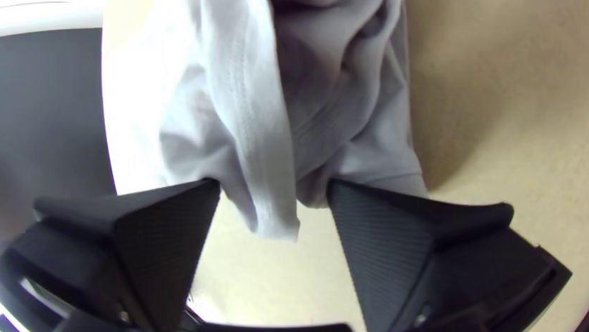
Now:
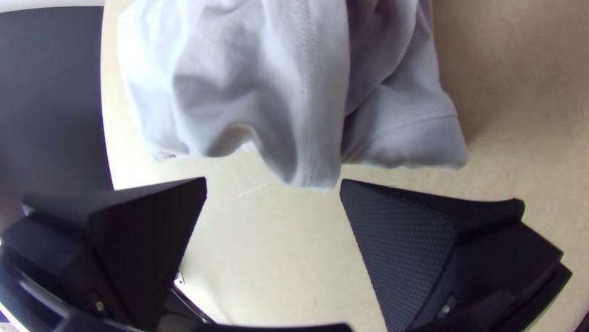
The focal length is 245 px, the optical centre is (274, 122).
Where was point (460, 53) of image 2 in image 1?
[437, 99]
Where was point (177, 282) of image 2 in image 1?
[187, 300]
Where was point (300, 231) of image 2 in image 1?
[293, 259]
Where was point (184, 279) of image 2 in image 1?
[193, 297]
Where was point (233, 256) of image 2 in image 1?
[236, 278]
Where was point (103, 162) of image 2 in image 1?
[111, 182]
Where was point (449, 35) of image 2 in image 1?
[426, 81]
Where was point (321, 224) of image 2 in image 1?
[311, 254]
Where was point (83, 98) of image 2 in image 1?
[89, 120]
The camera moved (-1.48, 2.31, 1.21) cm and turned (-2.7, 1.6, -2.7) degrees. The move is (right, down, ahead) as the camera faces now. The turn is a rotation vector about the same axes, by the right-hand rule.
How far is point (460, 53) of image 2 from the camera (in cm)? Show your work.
In image 1: (437, 99)
Lens distortion: too large to triangulate
Estimated depth: about 9.7 cm
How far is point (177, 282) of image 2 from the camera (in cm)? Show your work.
In image 1: (187, 300)
Lens distortion: too large to triangulate
Estimated depth: about 39.9 cm
